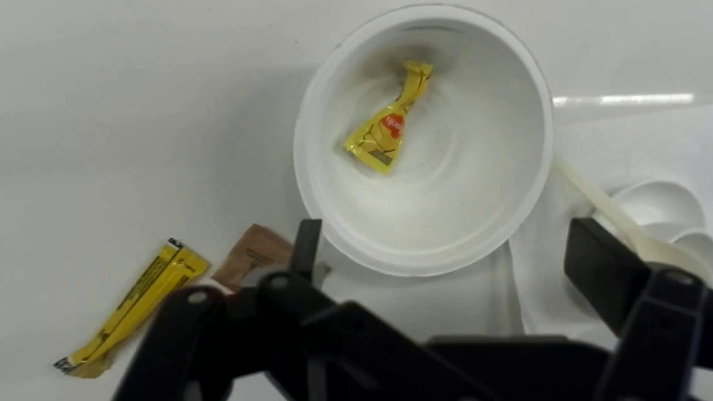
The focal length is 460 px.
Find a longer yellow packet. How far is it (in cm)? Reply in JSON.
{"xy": [133, 310], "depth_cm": 29.2}
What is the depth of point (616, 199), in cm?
34.8
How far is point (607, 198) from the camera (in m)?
0.331
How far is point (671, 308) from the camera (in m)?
0.096
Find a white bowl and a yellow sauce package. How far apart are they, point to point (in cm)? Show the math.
White bowl: pixel (477, 143), depth ≈ 31.3 cm
Yellow sauce package: pixel (388, 128), depth ≈ 29.7 cm
Difference across the image ≈ 6.2 cm
Depth difference = 31.3 − 29.7 = 1.6 cm
Total distance = √(difference across the image² + depth difference²) = √(6.2² + 1.6²) = 6.4 cm
